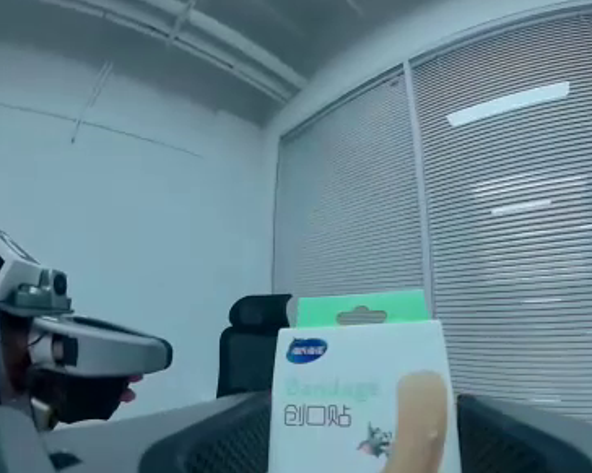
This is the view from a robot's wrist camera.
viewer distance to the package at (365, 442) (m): 0.06
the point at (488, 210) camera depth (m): 0.72
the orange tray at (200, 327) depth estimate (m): orange tray not found
